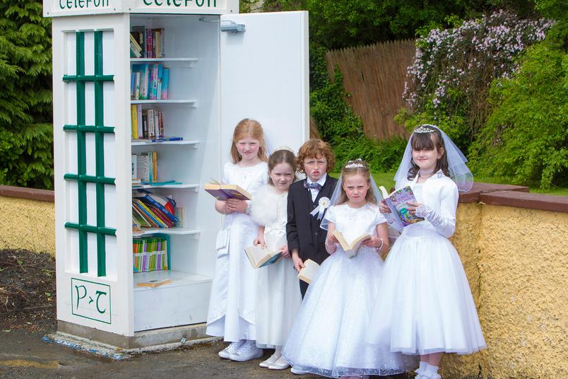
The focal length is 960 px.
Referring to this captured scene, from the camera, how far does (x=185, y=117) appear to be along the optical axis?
7.66 meters

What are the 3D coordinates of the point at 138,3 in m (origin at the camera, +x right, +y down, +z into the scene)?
(-1.03, -1.31, 6.77)

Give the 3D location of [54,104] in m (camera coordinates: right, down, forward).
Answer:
(-1.77, -0.66, 7.39)

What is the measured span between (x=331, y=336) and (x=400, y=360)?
0.43 metres

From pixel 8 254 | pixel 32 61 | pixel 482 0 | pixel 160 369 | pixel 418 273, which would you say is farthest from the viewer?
pixel 482 0

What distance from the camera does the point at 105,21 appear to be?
687 centimetres

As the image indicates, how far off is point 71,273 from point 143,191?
889 millimetres

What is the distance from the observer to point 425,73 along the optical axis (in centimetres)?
1505

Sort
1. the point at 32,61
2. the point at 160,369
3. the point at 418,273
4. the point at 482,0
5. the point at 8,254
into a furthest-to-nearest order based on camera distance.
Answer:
the point at 482,0
the point at 32,61
the point at 8,254
the point at 160,369
the point at 418,273

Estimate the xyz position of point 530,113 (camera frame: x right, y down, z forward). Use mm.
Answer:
(2923, -900, 11413)

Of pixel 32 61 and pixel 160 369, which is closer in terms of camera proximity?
pixel 160 369

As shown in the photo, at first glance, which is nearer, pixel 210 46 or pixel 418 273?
pixel 418 273

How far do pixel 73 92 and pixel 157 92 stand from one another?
2.20ft

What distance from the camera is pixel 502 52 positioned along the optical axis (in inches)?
548

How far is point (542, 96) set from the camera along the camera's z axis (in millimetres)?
11757

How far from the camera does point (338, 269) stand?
589cm

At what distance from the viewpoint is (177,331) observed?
721 centimetres

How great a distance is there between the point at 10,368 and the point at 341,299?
2.37 metres

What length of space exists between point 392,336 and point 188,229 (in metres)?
2.64

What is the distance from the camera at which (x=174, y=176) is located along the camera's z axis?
7.78 meters

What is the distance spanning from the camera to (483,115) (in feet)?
46.4

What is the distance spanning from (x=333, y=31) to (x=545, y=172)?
26.0 ft

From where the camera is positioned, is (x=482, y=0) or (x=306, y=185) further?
(x=482, y=0)
